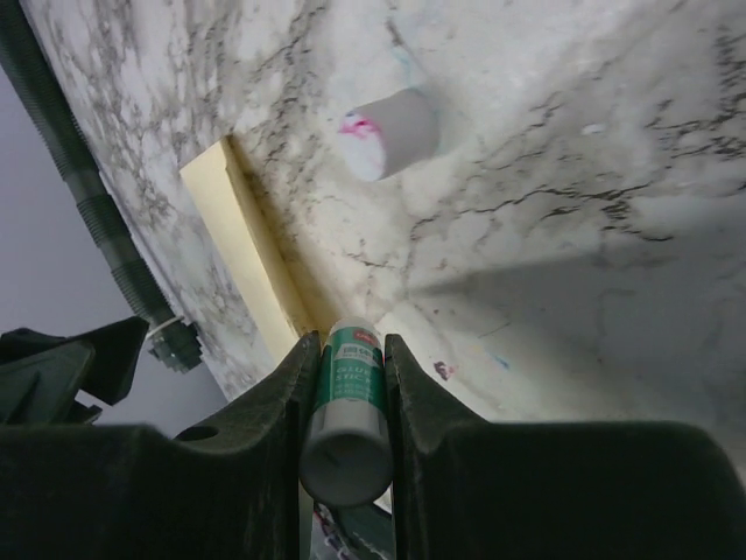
1. What's the depth to the glue stick at column 345, row 467? Round it.
Maybe 10cm.
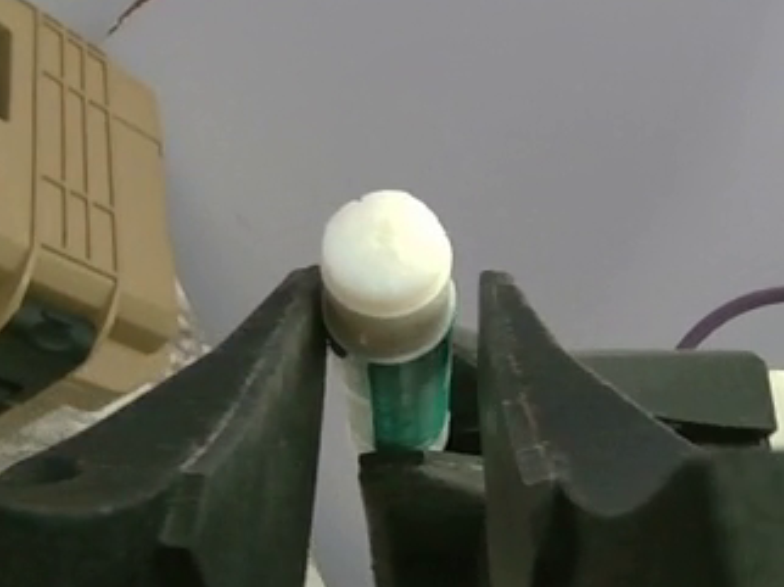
2. What's the depth to the glue stick at column 385, row 256? Round it.
Maybe 13cm.
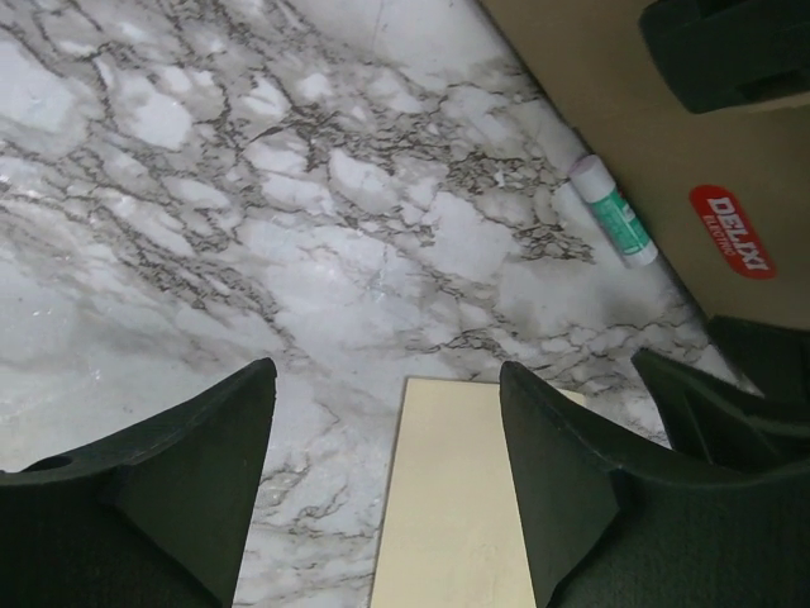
3. What's the depth to the green glue stick at column 591, row 180? Round it.
Maybe 29cm.
